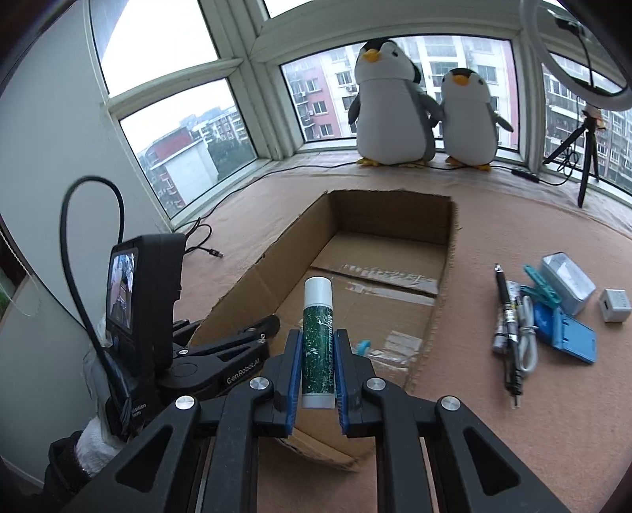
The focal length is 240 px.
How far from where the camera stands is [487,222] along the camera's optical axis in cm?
27.6

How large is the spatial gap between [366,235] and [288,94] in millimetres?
595

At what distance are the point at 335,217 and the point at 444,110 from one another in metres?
0.340

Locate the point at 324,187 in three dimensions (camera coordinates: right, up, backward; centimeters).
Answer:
(1.4, 17.4, -47.0)

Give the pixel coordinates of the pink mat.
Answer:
[514,414]

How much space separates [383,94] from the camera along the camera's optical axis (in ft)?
1.217

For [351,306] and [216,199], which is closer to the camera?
[351,306]

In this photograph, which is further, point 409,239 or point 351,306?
point 409,239

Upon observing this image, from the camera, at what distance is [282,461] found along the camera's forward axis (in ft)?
0.486

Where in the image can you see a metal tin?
[567, 282]

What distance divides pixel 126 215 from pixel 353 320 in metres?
0.488

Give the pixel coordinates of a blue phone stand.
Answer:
(569, 336)

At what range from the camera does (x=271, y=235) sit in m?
0.385

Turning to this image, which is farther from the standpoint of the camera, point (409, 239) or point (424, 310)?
point (409, 239)

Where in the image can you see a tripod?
(587, 158)

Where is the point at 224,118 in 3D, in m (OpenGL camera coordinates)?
(-0.274, 0.458, -0.577)

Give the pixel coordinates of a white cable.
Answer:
(527,343)

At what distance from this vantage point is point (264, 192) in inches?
21.13

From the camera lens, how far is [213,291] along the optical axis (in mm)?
324

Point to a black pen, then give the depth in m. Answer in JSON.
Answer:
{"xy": [508, 328], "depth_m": 0.156}

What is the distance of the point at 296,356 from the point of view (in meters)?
0.100

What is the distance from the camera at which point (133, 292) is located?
9.7 centimetres

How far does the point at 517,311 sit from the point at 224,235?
0.462m
